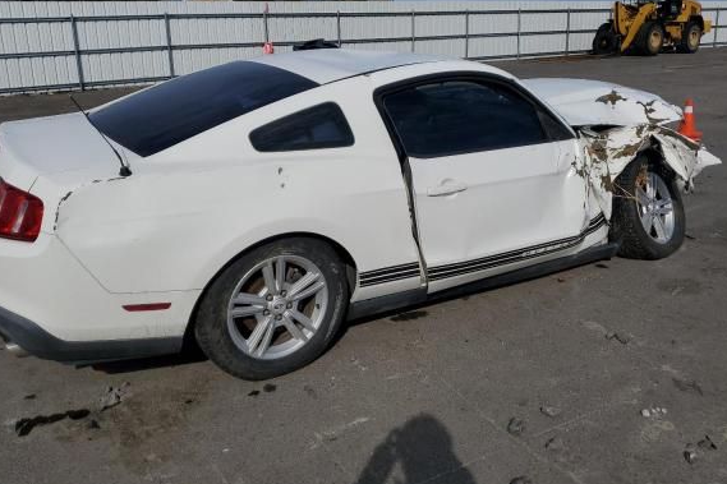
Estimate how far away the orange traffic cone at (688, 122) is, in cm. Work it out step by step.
Edge pixels: (687, 99), (697, 141)
Real span ≈ 38.9 cm
Apparent span = sqrt((697 - 687)^2 + (141 - 99)^2) = 43 px
Focal length ≈ 680 px
Distance from the camera = focal length * real span / apparent span = 680 * 38.9 / 43 = 615.2 cm
